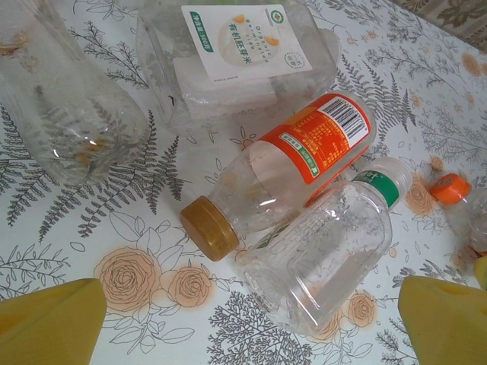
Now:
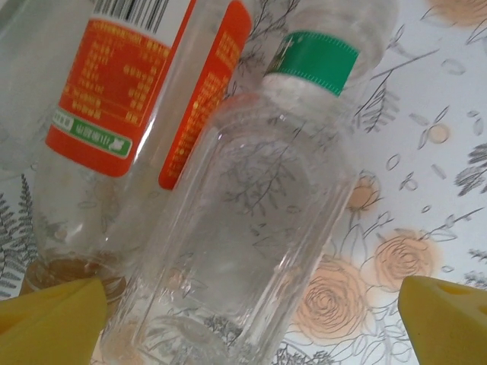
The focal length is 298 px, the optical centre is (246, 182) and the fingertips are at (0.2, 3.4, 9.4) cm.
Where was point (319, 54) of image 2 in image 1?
[386, 185]
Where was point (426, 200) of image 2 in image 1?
[379, 281]
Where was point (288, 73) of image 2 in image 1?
[374, 186]
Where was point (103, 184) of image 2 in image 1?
[300, 182]
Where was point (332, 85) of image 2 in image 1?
[388, 201]
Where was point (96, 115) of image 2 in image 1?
[313, 152]
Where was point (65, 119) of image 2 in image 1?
[296, 143]
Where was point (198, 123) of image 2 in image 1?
[331, 181]
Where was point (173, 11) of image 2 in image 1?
[358, 135]
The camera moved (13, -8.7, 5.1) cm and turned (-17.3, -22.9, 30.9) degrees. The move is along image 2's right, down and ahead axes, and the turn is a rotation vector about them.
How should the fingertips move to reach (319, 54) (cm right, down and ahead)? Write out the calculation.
Match in image 1: (386, 185)
Lens distortion: small
Corrected for the turn = (386, 185) rotated by (17.3, 22.9, -30.9) degrees = (538, -72)
Shift in x = 538 - 319 = 219 px
Pixels from centre = 538 - 246 = 292 px
Depth = (focal length * move right - pixels from centre * move ahead) / shift = (298 * 13 - 292 * 5.1) / 219 = (3874 - 1489.2) / 219 = 2384.8 / 219 = 10.9 cm
Right of the camera = (x - centre x) * depth / focal length = (319 - 246) * 10.9 / 298 = 2.7 cm
Down from the camera = (y - centre y) * depth / focal length = (54 - 182) * 10.9 / 298 = -4.7 cm
From the fingertips = (right, down, depth) - fingertips = (2.7, -4.7, 10.9) - (0.2, 3.4, 9.4) = (2.5, -8.1, 1.5) cm
If I closed now, would that point be between the fingertips? no
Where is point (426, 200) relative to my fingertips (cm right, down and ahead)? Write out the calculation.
Match in image 1: (379, 281)
Lens distortion: small
Corrected for the turn = (379, 281) rotated by (17.3, 22.9, -30.9) degrees = (576, 61)
Shift in x = 576 - 426 = 150 px
Pixels from centre = 576 - 246 = 330 px
Depth = (focal length * move right - pixels from centre * move ahead) / shift = (298 * 13 - 330 * 5.1) / 150 = (3874 - 1683) / 150 = 2191 / 150 = 14.6 cm
Right of the camera ≈ 9.0 cm
Down from the camera ≈ 0.9 cm
From the fingertips = (right, down, depth) - fingertips = (9.0, 0.9, 14.6) - (0.2, 3.4, 9.4) = (8.8, -2.5, 5.2) cm
If I closed now, would that point be between the fingertips? no
